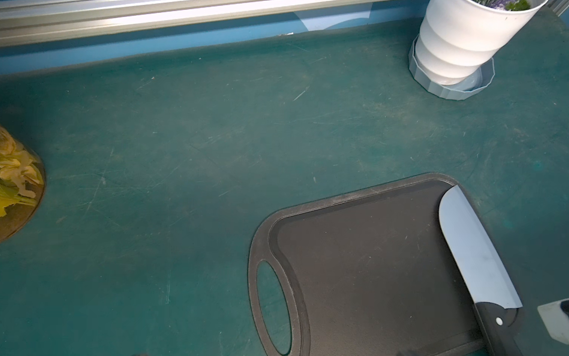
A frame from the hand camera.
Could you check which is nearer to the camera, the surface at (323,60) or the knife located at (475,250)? the knife located at (475,250)
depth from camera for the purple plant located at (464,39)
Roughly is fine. 0.35 m
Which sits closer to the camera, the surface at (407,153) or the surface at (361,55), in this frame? the surface at (407,153)
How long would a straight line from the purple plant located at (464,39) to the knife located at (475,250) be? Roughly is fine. 0.25 m
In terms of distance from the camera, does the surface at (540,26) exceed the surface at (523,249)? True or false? true
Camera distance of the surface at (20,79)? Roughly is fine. 0.36 m
